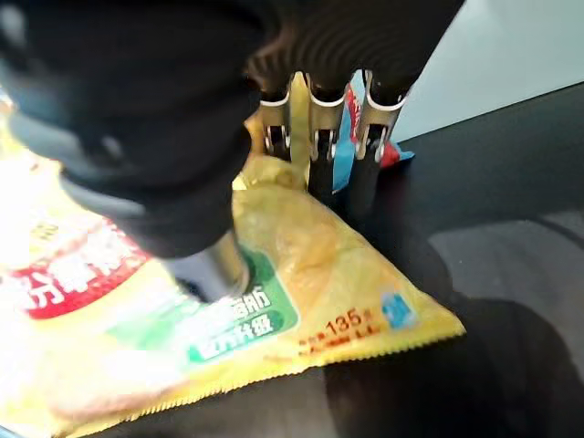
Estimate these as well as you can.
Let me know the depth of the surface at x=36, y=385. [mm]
121 mm
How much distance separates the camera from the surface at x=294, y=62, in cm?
7.2 cm
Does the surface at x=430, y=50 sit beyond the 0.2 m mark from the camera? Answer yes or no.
No
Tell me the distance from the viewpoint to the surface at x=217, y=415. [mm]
121 mm
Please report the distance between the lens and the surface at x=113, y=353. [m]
0.116 m
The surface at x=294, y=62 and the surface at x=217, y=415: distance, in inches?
5.2 in
